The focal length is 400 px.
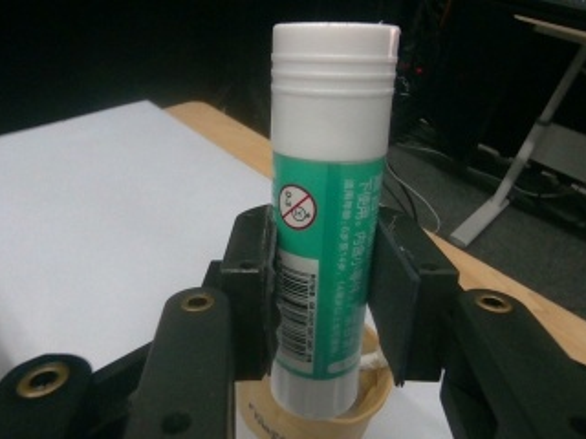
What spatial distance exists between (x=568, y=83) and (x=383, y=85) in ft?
5.153

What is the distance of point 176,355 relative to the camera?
0.057 meters

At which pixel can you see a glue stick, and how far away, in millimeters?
[332, 211], 85 millimeters

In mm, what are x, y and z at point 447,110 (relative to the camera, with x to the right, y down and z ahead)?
(708, -500, 1840)

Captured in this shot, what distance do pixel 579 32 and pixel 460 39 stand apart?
94.4 cm

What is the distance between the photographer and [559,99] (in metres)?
1.351

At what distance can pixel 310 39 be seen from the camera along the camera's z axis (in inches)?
2.90

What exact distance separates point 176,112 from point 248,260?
23.08 inches

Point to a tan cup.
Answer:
(312, 430)

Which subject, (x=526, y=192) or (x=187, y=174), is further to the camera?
(x=526, y=192)

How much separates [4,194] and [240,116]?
1309 millimetres

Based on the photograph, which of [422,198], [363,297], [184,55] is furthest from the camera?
[422,198]

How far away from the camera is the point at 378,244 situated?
0.093 meters

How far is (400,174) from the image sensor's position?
1781 mm

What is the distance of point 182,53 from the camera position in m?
1.280

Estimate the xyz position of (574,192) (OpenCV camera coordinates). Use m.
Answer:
(1.244, -0.118, 1.788)

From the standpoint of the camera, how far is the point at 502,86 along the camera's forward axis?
1.487 meters

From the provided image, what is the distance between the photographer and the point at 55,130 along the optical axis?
0.488 meters

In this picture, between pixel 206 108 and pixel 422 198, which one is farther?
pixel 422 198
